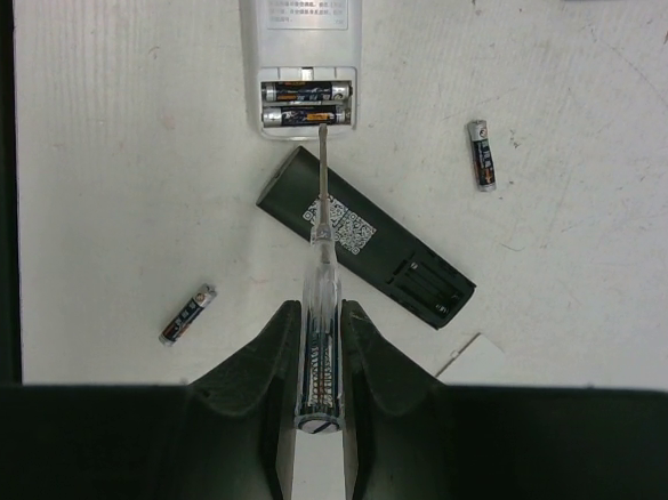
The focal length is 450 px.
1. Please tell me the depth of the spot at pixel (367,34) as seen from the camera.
9.1 in
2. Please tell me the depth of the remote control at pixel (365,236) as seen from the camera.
10.1 in
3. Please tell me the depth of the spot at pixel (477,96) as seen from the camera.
10.2 in
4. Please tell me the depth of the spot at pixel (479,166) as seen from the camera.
10.5 in
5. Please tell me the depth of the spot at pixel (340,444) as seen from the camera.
13.0 in
